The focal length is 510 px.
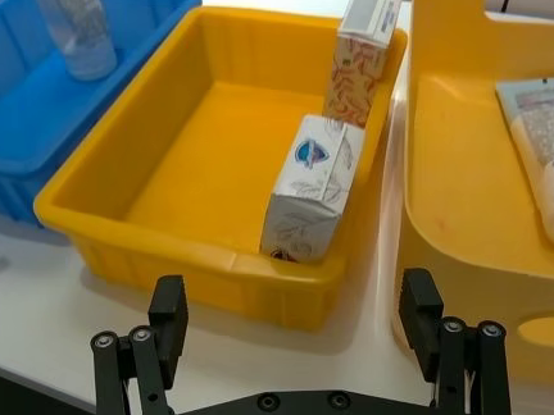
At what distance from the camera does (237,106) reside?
0.433 metres

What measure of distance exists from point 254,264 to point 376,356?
96 mm

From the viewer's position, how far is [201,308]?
30.4 centimetres

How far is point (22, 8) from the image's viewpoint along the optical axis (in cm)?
46.9

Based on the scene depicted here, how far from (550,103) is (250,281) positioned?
0.286m

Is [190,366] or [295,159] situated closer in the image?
[295,159]

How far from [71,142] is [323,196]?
187 millimetres

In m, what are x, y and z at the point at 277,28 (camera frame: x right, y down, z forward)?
(0.000, -0.138, 0.395)

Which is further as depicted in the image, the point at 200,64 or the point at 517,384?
the point at 200,64

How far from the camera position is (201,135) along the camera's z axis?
16.38 inches

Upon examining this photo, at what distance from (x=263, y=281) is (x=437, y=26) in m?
0.259

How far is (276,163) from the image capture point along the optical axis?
38.4 centimetres

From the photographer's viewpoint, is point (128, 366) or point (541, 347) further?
point (541, 347)

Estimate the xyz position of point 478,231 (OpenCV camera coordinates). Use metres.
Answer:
(0.138, 0.016, 0.343)

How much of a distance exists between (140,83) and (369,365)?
9.57 inches

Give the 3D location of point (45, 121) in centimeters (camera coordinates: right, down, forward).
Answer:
(-20.7, -7.7, 45.0)

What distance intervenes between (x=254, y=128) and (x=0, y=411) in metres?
0.890

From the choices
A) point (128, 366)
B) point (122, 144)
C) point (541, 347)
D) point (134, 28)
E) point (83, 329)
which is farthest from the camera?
point (134, 28)

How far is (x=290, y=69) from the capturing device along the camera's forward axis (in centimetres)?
41.8

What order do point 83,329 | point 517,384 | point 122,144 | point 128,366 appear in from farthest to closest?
point 122,144
point 83,329
point 517,384
point 128,366

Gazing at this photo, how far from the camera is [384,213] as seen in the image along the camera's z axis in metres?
0.355

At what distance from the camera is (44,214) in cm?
27.9

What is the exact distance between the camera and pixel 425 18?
1.261ft
